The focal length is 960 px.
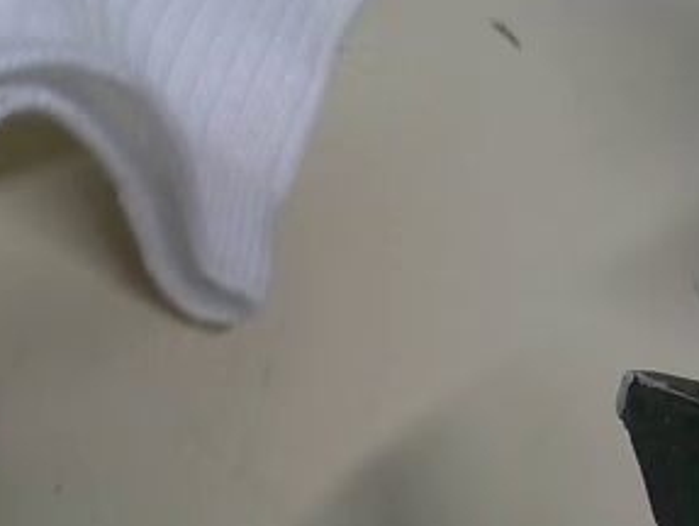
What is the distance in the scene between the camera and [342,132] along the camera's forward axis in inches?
6.24

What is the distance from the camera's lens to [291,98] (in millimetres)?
155

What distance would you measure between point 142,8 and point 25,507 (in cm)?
8.0

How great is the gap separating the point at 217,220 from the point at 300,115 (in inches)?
1.09

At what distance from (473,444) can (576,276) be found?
0.149ft

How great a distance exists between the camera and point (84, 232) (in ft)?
0.402

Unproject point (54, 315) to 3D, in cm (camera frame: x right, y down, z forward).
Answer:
(-3.6, 0.6, 11.5)

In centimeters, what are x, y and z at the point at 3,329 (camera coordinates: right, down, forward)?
(-4.1, 0.8, 11.0)

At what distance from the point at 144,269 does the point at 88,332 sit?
0.50 inches

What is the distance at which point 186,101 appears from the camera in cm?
14.1

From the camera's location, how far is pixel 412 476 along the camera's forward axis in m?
0.134

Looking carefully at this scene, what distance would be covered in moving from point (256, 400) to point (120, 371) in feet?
0.063

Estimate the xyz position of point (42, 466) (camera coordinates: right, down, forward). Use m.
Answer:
(-0.035, 0.023, 0.105)

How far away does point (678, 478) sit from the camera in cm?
9.5

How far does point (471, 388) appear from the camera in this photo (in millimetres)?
147

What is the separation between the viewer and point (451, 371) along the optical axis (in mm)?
146

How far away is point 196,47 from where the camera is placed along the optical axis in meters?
0.148
